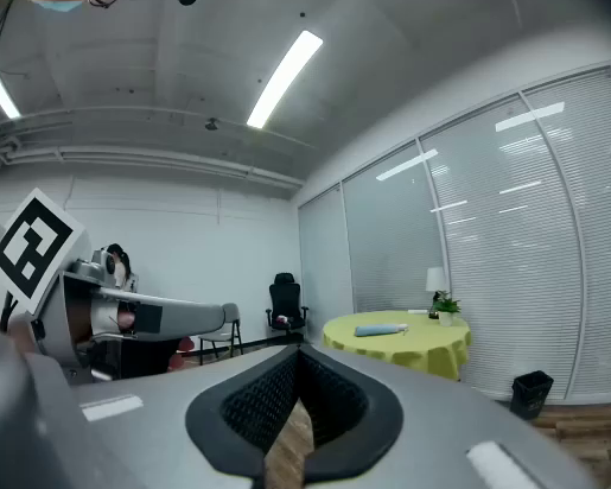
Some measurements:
The spot at (453, 259) is how far from the camera in feet?
=> ~4.0 feet
Taking depth into account, what's the distance between the spot at (275, 335) and the spot at (280, 341) in feet?
=> ~0.5 feet
Distance from the spot at (212, 134) to the spot at (453, 259) in feet?
=> ~11.3 feet
Using depth, how far is the spot at (304, 338) from the spot at (246, 151) in feet?
=> ~11.1 feet
What's the depth to the spot at (332, 272) in feet?
=> ~7.9 feet
